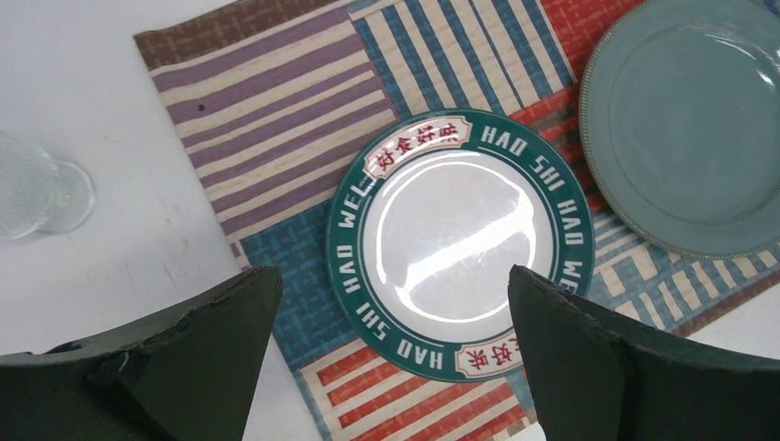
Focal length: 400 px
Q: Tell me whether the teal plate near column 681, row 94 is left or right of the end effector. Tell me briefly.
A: Right, no doubt.
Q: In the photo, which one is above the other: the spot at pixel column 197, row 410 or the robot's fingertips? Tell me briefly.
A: The robot's fingertips appear above the spot at pixel column 197, row 410 in the photo.
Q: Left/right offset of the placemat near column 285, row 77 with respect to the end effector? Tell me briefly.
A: 8 cm to the left.
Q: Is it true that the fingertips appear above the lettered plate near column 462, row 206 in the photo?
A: No.
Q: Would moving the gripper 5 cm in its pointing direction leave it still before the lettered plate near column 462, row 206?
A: Yes.
